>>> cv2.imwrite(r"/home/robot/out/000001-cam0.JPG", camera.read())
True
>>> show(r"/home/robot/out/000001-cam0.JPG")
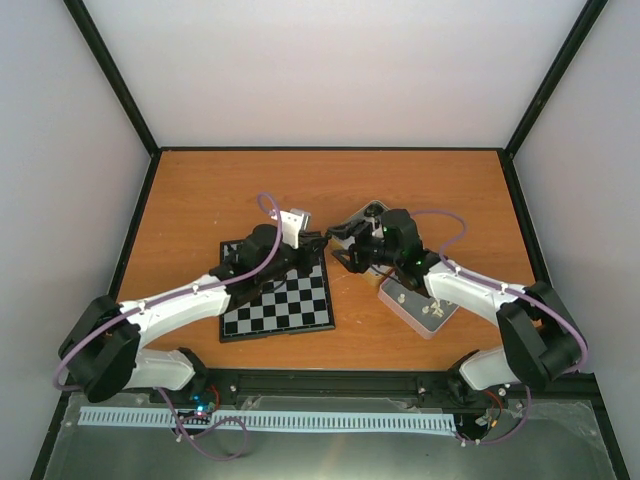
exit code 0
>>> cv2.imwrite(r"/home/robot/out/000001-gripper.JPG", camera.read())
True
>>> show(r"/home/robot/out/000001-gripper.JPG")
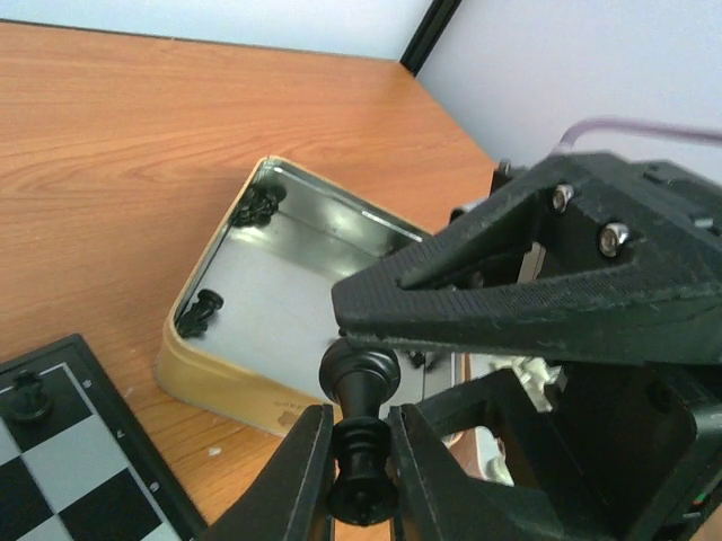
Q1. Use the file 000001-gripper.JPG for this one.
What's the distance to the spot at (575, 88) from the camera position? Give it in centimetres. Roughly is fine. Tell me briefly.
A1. About 62 cm.

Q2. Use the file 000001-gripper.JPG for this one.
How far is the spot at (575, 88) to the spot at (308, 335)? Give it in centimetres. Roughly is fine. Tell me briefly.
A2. Close to 55 cm.

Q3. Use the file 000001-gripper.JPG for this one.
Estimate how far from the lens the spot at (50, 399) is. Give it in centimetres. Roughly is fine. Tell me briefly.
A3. Close to 21 cm.

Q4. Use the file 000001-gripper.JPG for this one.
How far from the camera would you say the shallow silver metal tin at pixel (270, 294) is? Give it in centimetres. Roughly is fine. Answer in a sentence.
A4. Its depth is about 33 cm.

